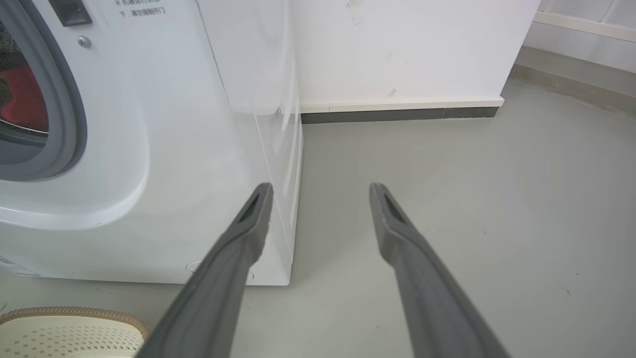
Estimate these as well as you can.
I'd like the distance from the camera to the point at (373, 59). A rough figure will do. Answer: 73 centimetres
Find the depth of the point at (338, 36). A rough figure will do. Answer: 69 centimetres
the depth at the point at (488, 111)? A rough figure will do. Answer: 82 centimetres
Is it the point at (61, 320) or the point at (358, 29) that's farther from the camera? Answer: the point at (358, 29)
